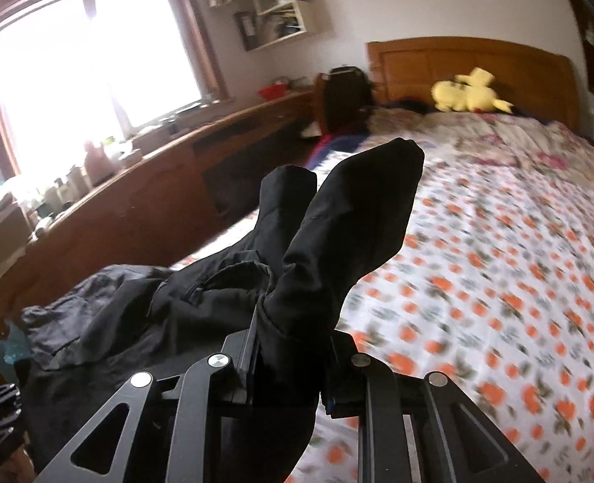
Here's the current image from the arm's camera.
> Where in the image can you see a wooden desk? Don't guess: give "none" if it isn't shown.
(165, 181)
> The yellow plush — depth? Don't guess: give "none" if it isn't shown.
Maybe 99.3 centimetres.
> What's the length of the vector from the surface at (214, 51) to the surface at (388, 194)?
195.0 centimetres
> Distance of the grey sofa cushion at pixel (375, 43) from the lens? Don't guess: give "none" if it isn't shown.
none
